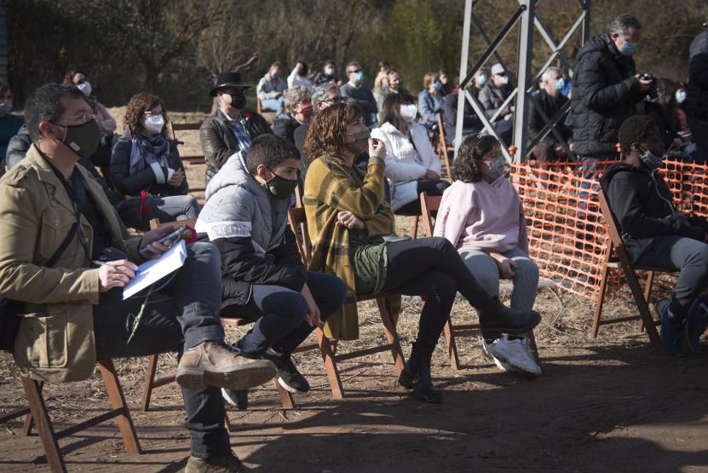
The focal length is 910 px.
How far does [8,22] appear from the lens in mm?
21365

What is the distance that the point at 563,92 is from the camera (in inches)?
585

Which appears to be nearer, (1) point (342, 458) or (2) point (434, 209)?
(1) point (342, 458)

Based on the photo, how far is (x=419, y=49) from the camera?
26469mm

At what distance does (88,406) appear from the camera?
4.77m

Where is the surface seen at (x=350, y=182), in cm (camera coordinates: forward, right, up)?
(509, -2, 30)

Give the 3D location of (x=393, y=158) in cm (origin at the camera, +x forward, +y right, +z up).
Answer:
(761, 33, 65)

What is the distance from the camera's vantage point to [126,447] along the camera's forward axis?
13.6 ft

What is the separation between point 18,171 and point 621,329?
4.49m

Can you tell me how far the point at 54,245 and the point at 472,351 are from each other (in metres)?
3.11

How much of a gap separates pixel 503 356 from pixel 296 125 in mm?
3898

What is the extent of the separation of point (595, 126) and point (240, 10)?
18.1m

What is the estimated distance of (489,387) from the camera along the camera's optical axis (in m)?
5.24

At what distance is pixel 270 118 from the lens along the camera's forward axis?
18369 millimetres

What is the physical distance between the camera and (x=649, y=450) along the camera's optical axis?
4.30m

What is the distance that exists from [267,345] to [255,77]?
21.8 metres

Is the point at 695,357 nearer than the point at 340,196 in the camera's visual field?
No

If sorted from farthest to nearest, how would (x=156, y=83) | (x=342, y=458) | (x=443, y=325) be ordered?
(x=156, y=83)
(x=443, y=325)
(x=342, y=458)

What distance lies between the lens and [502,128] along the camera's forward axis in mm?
13102

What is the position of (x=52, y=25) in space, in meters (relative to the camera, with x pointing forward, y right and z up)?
(22.08, -7.40, 5.19)

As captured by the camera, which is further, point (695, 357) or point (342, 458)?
point (695, 357)

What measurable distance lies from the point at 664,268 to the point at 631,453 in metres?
1.97

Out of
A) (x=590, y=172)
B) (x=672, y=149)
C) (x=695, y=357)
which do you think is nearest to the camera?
(x=695, y=357)
